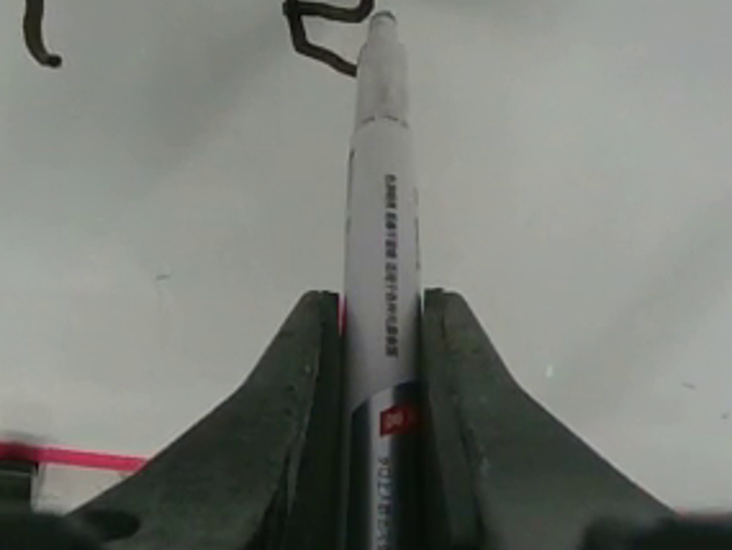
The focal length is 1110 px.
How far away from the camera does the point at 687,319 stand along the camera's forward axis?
26.2cm

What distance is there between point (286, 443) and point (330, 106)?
0.127m

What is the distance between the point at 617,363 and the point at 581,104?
0.088 metres

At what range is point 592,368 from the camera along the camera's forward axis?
0.908 ft

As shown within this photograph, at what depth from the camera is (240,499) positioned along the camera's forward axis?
0.265 feet

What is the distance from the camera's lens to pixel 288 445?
3.68 inches

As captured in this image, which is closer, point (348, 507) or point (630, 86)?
point (348, 507)

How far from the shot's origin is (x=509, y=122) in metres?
0.214

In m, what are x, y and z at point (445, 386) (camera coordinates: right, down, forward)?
(0.008, 0.011, 0.108)

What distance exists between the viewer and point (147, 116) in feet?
0.707

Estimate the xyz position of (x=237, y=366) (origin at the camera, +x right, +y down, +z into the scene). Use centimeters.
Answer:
(-3.2, 2.2, 27.9)

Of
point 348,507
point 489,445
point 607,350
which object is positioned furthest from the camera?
point 607,350

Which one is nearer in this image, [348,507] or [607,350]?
[348,507]

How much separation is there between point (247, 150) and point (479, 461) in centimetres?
14.2

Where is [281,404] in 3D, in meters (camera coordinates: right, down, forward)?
(-0.008, 0.012, 0.103)

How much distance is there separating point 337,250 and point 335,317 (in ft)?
0.371

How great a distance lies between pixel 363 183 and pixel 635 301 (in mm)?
120

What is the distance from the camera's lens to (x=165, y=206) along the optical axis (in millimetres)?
235

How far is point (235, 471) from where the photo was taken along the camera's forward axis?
0.285ft

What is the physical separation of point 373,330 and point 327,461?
3.5 centimetres

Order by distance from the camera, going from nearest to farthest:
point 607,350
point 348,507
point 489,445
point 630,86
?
point 489,445
point 348,507
point 630,86
point 607,350

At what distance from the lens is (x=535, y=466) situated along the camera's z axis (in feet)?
0.288

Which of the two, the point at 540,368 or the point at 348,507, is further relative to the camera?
the point at 540,368
